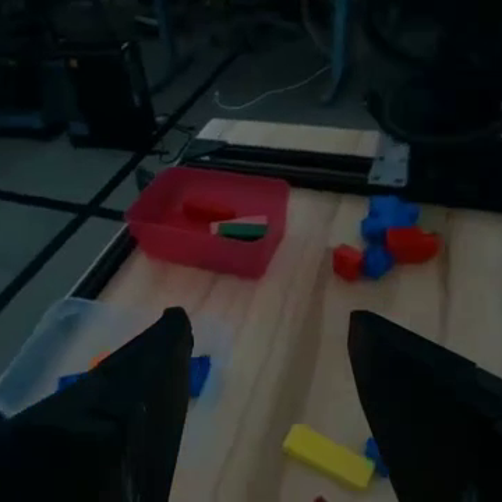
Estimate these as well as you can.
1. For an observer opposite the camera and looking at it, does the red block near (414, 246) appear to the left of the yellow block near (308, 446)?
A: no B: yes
B
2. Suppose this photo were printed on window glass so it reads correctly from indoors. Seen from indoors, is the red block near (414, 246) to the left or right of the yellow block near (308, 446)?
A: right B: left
A
